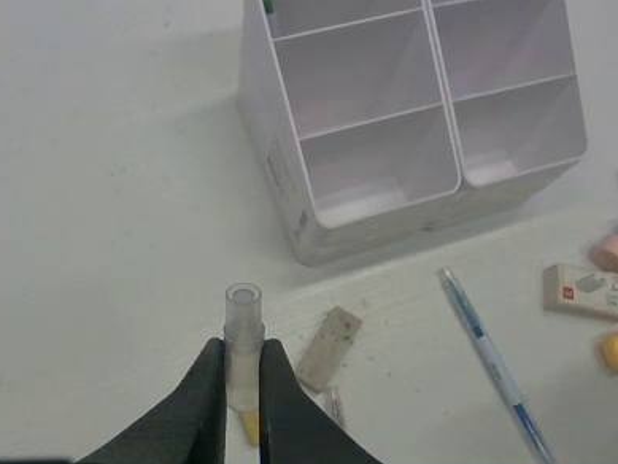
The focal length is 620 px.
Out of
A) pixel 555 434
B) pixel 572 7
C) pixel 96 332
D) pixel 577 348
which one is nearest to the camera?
pixel 96 332

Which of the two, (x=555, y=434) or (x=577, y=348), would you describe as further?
(x=577, y=348)

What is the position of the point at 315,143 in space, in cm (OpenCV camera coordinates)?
(0.3, -4.9, 35.6)

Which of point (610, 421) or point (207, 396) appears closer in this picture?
point (207, 396)

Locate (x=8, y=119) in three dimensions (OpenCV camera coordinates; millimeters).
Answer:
(-206, -77, 419)

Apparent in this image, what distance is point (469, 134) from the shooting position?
423mm

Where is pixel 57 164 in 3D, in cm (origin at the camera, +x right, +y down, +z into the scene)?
(-16.9, -4.5, 41.3)

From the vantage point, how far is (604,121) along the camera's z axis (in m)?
0.508

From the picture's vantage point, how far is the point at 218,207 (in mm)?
421

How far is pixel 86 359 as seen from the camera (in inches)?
14.41

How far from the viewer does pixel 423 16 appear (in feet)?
1.204

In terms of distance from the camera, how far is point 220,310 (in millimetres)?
394

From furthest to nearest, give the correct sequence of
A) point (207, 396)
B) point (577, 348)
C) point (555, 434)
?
point (577, 348) → point (555, 434) → point (207, 396)

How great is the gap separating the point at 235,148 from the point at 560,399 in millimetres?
277

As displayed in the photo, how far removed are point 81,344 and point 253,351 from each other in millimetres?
268

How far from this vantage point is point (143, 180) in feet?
1.375

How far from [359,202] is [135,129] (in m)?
0.164

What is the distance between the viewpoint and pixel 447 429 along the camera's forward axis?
1.276ft

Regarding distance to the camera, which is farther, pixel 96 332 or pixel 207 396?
pixel 96 332

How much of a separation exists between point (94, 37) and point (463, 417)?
371 mm

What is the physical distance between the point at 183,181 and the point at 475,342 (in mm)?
224

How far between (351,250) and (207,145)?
127 millimetres

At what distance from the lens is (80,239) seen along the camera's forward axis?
15.56 inches
